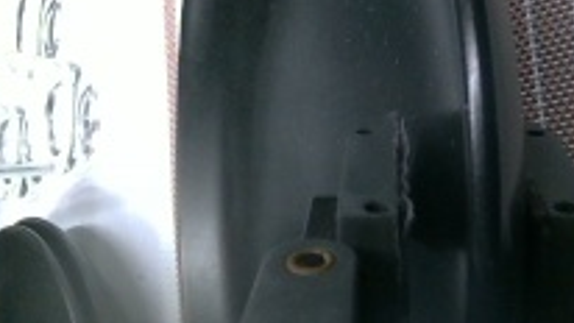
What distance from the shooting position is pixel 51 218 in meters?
0.405

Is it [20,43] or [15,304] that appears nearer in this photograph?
[15,304]

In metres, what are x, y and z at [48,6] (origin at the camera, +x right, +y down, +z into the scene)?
(-0.147, -0.098, 0.405)

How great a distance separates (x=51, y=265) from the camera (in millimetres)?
302

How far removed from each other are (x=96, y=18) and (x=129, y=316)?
0.163 meters

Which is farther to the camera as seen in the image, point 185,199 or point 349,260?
point 185,199

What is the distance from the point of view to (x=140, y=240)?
0.311 metres

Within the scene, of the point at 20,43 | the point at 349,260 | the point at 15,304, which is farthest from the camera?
the point at 20,43

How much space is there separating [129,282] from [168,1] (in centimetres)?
14.0

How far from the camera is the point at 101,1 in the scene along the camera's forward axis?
0.351 meters

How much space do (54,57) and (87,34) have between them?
0.163 ft

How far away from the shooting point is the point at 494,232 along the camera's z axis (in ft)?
0.226

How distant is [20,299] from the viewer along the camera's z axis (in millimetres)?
379

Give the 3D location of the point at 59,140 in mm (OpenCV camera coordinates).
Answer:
(-127, -13, 374)

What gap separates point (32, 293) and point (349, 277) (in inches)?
13.13

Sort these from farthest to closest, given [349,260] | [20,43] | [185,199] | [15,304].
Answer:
[20,43]
[15,304]
[185,199]
[349,260]

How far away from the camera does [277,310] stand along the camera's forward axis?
6.7 centimetres

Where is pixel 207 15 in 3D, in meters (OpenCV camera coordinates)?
(-0.029, -0.055, 0.235)

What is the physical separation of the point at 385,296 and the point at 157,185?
0.233m

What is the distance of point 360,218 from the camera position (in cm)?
7.6

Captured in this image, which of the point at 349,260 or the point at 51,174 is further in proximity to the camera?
the point at 51,174

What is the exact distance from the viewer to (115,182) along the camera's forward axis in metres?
0.334

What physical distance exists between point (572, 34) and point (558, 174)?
0.237 ft
